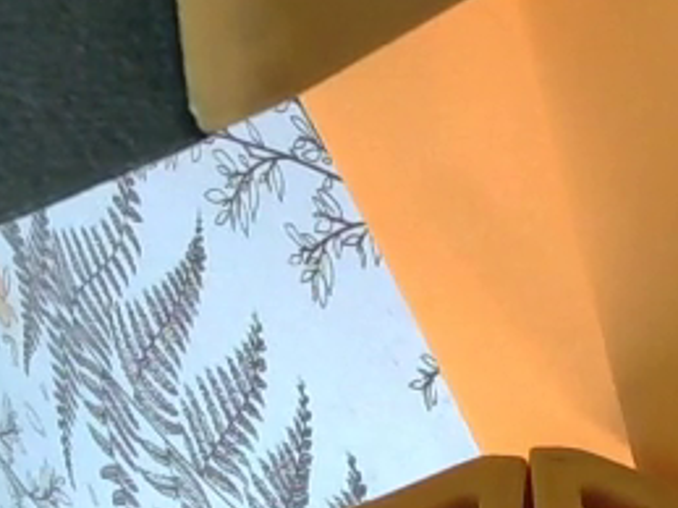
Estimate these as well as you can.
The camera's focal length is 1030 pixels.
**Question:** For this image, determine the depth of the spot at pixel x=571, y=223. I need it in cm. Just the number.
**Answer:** 9.4

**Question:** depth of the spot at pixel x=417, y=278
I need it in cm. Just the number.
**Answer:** 11.6

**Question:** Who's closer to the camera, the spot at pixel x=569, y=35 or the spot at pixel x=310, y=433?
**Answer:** spot at pixel x=569, y=35

